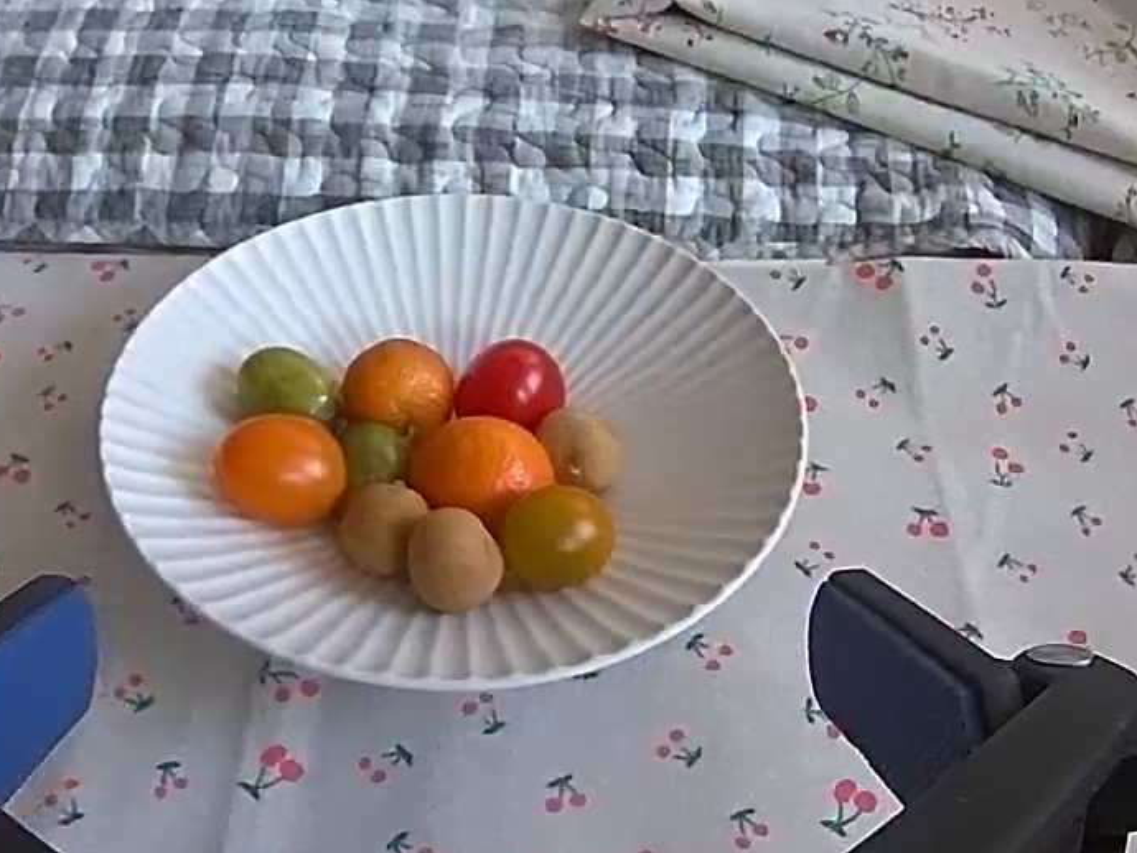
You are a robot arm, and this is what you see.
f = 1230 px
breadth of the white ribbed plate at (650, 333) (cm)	21
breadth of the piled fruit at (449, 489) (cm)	12
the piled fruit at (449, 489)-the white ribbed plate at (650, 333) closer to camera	piled fruit
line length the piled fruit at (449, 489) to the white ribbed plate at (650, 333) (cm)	10
